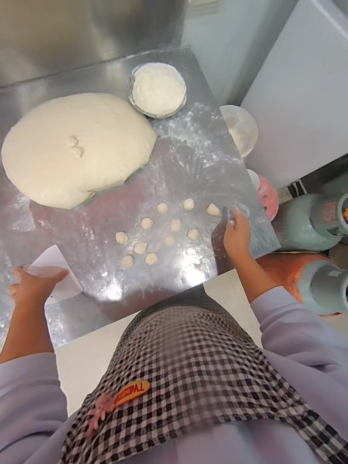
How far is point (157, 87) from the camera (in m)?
0.529
